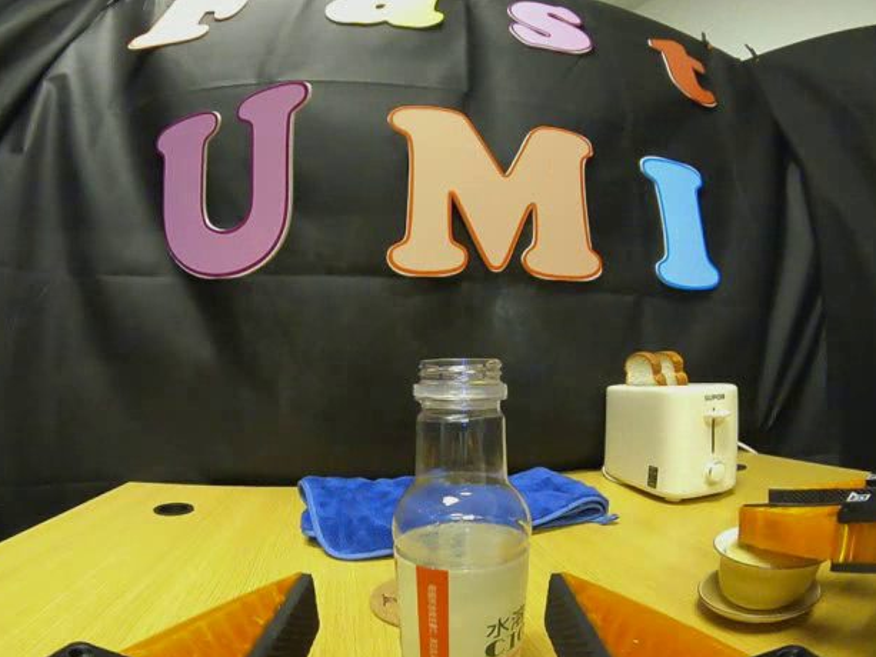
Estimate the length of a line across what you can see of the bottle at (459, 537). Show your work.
Physical size ≈ 5.4 cm
Edges: (393, 537), (529, 537)
Size in the image = 529 - 393 = 136 px
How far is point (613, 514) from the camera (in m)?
0.442
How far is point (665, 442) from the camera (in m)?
0.512
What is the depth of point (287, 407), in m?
0.603
